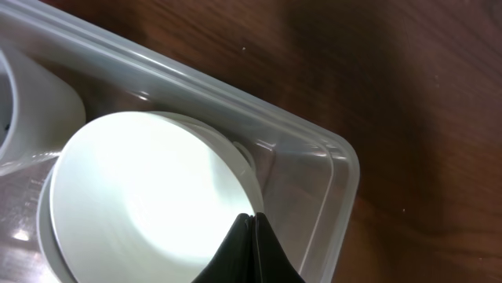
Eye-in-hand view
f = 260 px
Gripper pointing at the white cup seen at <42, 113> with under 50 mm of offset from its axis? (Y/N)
N
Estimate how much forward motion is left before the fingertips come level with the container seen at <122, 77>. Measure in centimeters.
About 12 cm
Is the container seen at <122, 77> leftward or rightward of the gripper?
Left
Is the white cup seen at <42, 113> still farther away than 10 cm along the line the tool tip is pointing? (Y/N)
N
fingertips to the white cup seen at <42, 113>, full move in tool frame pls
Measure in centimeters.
10 cm left, then 3 cm up, then 4 cm forward
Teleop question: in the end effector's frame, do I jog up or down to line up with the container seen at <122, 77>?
Up
